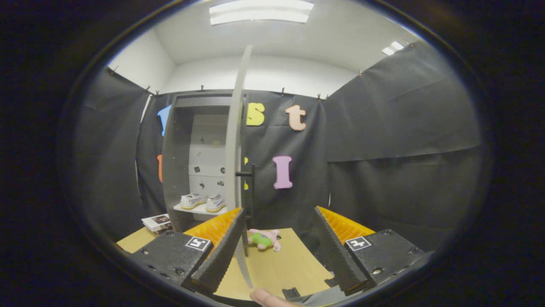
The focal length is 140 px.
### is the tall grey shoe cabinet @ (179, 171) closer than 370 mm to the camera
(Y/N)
N

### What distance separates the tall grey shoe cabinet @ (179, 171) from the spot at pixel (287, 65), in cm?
Estimated: 199.0 cm.

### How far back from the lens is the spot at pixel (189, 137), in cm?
Its depth is about 74.3 cm.

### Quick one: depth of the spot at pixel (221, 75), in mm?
Approximately 1444 mm.

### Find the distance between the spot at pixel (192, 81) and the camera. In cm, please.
That's 135.6 cm.

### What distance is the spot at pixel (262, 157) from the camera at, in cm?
The depth is 116.5 cm.

